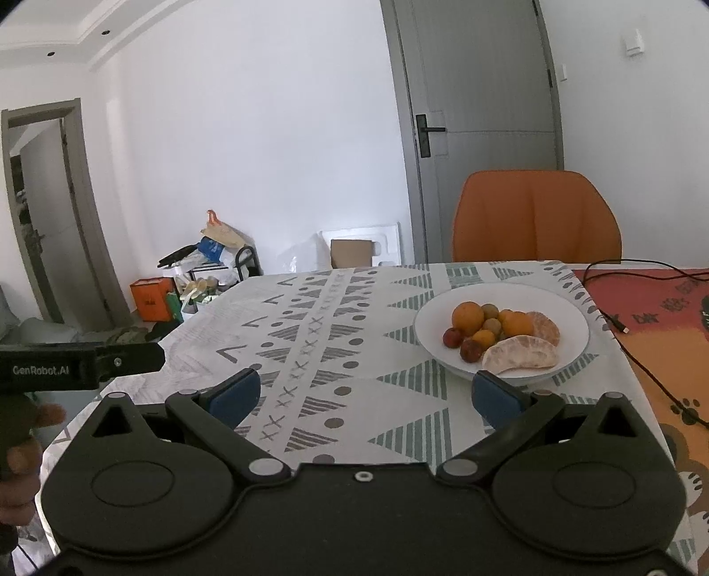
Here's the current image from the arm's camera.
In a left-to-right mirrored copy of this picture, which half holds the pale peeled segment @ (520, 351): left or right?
left
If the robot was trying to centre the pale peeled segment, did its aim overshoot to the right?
no
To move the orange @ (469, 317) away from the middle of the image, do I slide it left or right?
right
